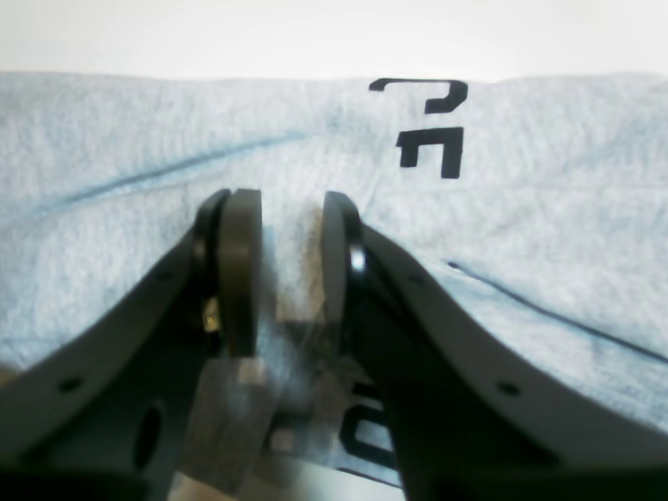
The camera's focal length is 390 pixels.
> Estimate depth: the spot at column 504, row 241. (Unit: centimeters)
The spot at column 504, row 241 lies at roughly 13 cm from the camera.
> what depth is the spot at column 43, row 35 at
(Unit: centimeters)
Measured from the camera, the spot at column 43, row 35 is 18 cm away.
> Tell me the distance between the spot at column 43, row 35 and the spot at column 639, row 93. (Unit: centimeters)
A string stretched from the spot at column 43, row 35 to the spot at column 639, row 93 would measure 25 cm.
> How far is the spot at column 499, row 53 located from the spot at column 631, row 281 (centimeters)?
The estimated distance from the spot at column 631, row 281 to the spot at column 499, row 53 is 9 cm.
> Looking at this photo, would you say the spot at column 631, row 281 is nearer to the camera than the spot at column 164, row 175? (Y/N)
Y.
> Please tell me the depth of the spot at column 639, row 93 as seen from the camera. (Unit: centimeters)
Along the camera's viewing axis, the spot at column 639, row 93 is 13 cm out.
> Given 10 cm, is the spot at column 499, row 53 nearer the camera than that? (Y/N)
N.
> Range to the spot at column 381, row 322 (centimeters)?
The spot at column 381, row 322 has a depth from the camera of 8 cm.
